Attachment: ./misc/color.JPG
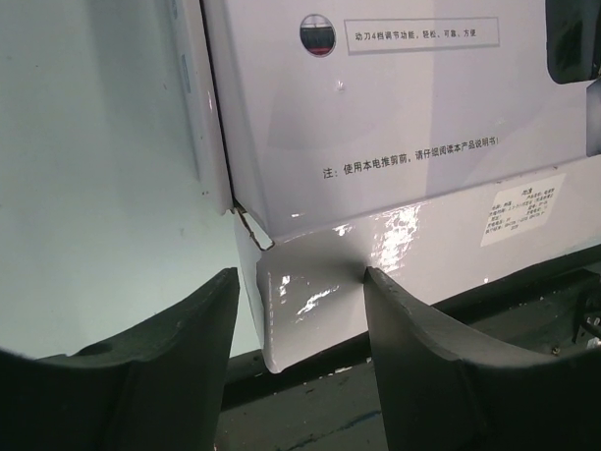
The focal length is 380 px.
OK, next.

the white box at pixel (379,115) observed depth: 14 cm.
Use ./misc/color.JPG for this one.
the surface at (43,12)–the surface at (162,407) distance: 17 cm.
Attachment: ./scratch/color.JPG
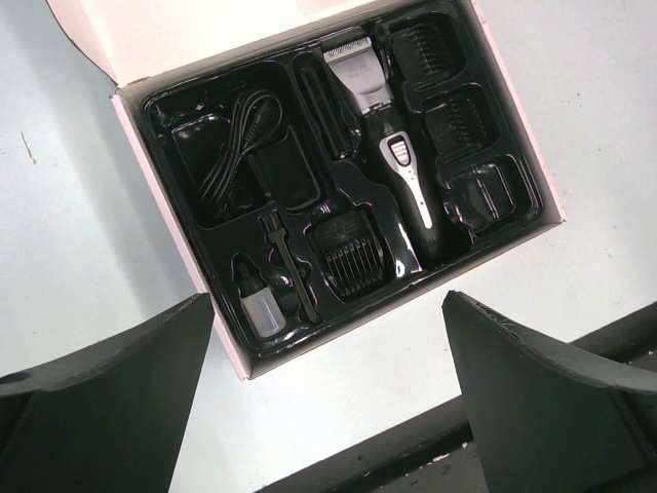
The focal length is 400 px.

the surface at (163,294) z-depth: 31 cm.
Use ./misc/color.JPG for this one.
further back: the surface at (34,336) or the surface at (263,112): The surface at (34,336).
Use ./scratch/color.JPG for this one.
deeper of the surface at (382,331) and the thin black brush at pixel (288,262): The surface at (382,331).
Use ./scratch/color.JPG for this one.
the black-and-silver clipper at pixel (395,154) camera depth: 30 cm.
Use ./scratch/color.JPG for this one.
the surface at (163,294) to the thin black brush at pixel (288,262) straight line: 11 cm.
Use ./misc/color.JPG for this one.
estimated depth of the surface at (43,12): 16 cm.
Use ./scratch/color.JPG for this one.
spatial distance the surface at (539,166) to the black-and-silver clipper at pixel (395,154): 11 cm.
